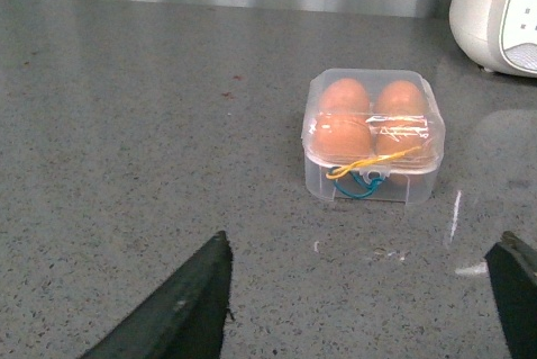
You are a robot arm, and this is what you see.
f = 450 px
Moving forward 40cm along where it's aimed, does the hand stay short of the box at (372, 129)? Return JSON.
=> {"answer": false}
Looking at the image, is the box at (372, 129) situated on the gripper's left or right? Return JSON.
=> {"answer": "right"}
